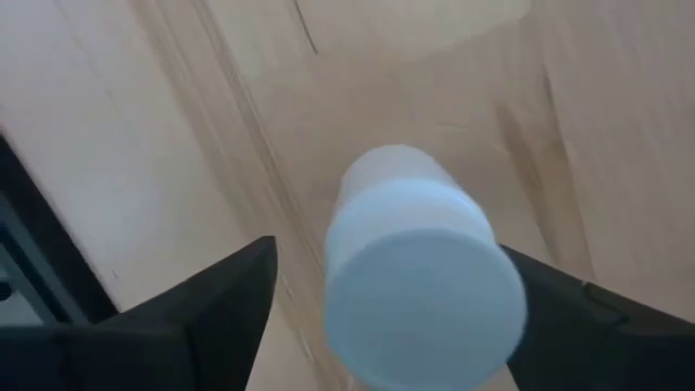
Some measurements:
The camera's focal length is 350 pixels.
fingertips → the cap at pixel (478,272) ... 4.9 cm
